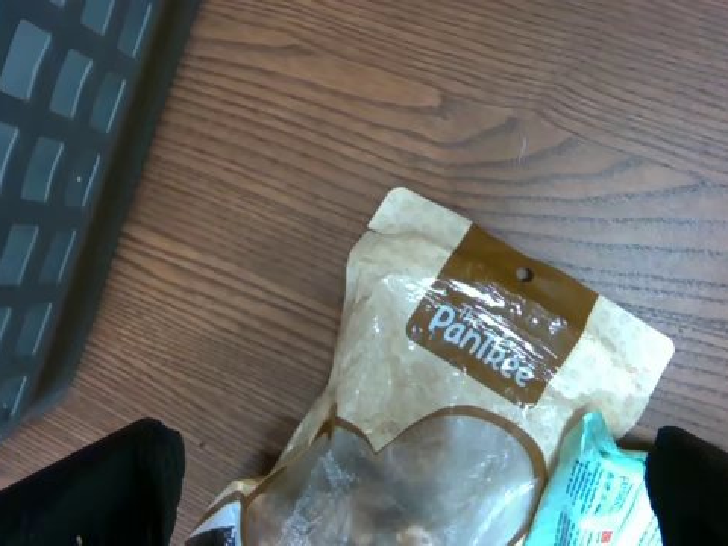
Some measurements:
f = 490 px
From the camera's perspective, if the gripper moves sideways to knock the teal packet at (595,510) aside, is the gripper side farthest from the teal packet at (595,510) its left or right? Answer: left
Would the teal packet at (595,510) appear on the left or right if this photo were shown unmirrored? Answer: right
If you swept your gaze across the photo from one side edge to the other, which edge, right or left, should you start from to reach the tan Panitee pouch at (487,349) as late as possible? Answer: left
